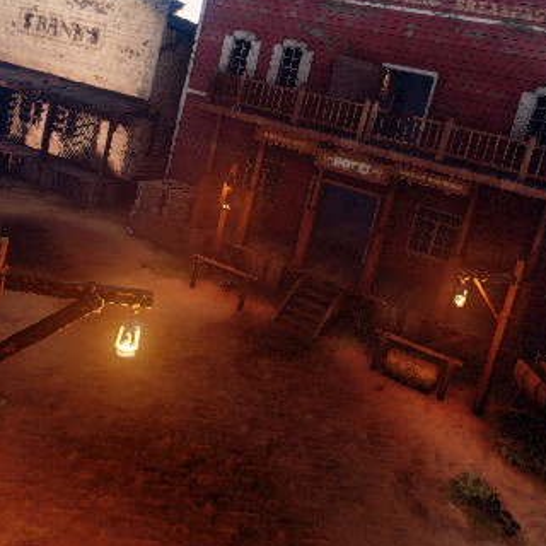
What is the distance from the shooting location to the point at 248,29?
17892mm

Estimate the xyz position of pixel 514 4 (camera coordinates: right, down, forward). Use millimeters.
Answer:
(6851, -7621, 14351)

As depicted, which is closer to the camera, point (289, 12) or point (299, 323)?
point (299, 323)

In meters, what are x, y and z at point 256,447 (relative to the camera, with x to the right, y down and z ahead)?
(-0.26, 2.64, 9.27)

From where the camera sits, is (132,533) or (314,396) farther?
(314,396)

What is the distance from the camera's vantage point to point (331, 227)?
22.0 metres

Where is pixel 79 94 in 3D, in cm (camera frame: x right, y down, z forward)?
(-721, -667, 1937)

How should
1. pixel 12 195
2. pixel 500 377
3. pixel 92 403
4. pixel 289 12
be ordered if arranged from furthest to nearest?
pixel 12 195
pixel 289 12
pixel 500 377
pixel 92 403

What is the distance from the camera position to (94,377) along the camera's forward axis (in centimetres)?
991

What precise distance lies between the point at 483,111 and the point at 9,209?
15006 mm

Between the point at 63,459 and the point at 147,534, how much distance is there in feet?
5.37

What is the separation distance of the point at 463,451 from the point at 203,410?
15.7 ft

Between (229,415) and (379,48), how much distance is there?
12.0 m

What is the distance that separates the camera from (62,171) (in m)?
19.9

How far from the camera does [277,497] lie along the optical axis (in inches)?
328

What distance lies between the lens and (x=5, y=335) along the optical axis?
1046 centimetres

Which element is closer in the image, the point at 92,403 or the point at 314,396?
the point at 92,403

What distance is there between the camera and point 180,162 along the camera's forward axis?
20.0 m

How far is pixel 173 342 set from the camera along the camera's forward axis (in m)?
11.9

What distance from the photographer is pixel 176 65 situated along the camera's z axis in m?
20.7

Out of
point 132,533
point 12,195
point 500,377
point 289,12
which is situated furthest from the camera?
point 12,195

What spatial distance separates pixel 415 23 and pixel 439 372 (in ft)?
33.2

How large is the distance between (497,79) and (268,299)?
29.7 ft
